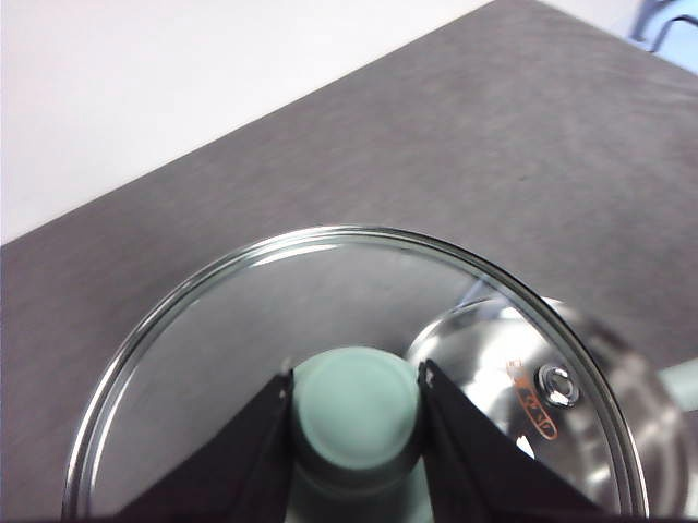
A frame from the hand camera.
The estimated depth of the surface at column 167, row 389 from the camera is 15.0 cm.
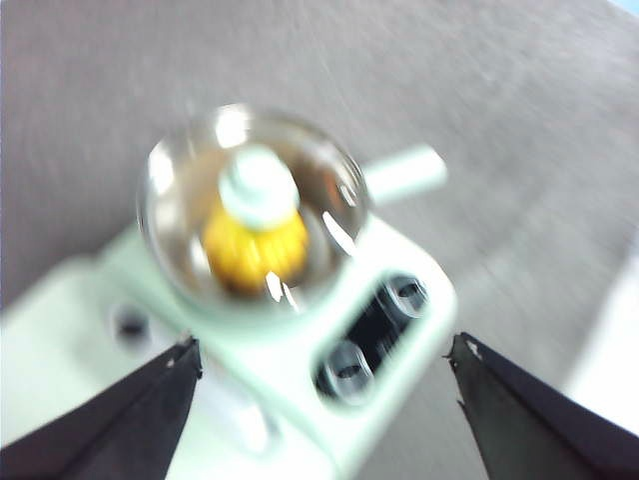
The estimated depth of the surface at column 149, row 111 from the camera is 50.0 cm.
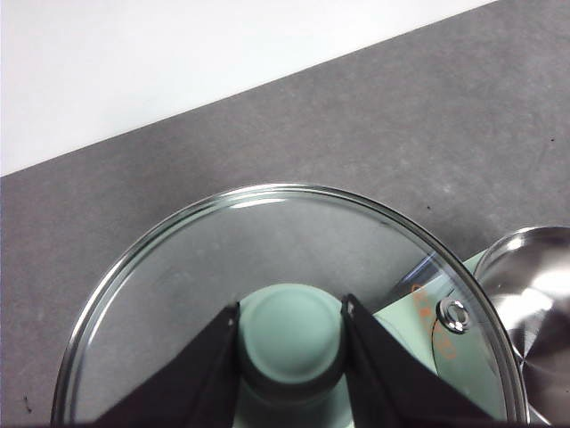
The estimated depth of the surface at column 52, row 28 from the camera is 39.6 cm.
